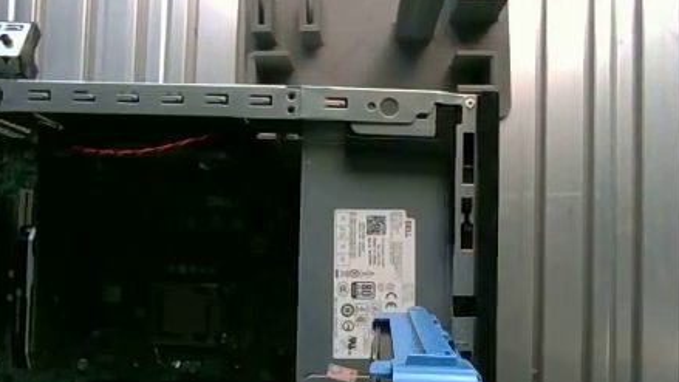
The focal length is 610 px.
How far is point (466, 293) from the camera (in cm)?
31.1
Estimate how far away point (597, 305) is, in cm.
48.5
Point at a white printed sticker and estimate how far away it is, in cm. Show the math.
Position in the image: (375, 238)
Endpoints: (333, 284), (415, 284)
Apparent size = 415 - 333 = 82 px
True size ≈ 4.3 cm
Depth = focal length · true size / apparent size = 610 · 4.3 / 82 = 32.0 cm
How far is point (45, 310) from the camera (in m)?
0.391
